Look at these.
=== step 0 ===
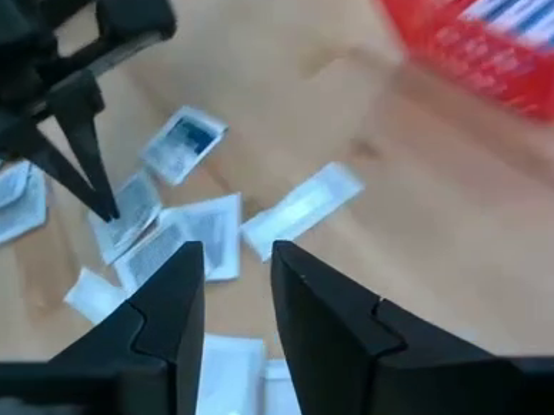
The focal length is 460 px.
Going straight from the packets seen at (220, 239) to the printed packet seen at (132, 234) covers 6.0 cm.
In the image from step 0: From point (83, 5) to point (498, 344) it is 47.5 cm.
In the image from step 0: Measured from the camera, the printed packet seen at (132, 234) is 26.9 cm away.
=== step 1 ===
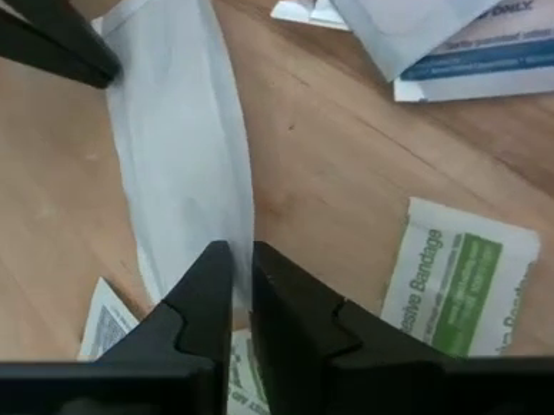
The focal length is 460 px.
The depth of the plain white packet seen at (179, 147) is 12.0 cm.
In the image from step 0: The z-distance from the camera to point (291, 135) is 27.0 cm.
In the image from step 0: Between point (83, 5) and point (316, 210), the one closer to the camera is point (316, 210).
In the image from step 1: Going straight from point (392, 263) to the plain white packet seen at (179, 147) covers 5.9 cm.
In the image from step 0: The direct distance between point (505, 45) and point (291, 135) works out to 11.4 cm.
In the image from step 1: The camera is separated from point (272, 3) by 10.4 cm.
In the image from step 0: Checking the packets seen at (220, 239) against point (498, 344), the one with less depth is point (498, 344).
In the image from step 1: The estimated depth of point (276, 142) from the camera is 10.7 cm.
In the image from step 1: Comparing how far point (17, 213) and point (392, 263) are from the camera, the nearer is point (392, 263).
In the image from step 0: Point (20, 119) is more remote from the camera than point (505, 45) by 3.5 cm.
